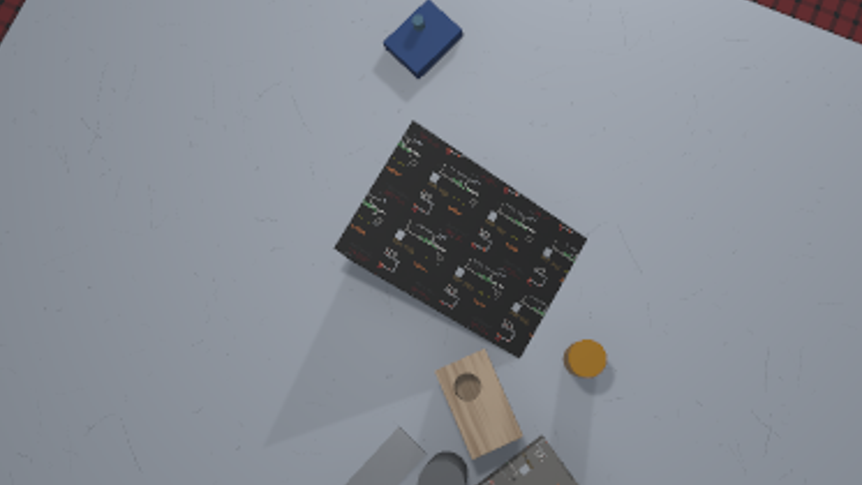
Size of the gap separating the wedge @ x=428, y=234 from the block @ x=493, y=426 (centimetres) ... 0.8
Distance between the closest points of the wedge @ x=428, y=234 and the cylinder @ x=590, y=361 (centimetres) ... 3.2
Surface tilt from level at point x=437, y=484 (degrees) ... 0
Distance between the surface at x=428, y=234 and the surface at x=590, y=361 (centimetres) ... 17.5
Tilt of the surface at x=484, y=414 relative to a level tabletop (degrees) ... 0
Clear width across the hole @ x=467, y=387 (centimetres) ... 2.3
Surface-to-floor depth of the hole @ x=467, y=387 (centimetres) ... 2.4
